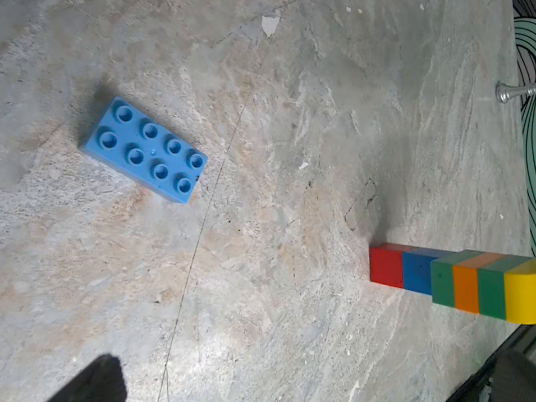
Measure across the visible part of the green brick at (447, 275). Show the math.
Real span ≈ 4.6 cm
Edges: (433, 302), (462, 251)
Span in the image = sqrt((462 - 433)^2 + (302 - 251)^2) = 59 px
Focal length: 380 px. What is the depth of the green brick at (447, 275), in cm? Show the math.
Distance = focal length * real span / span in the image = 380 * 4.6 / 59 = 29.6 cm
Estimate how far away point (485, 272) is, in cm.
27.9
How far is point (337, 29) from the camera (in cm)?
36.3
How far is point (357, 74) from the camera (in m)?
0.381
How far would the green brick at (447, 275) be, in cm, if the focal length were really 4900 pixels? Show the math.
Distance = focal length * real span / span in the image = 4900 * 4.6 / 59 = 382.0 cm
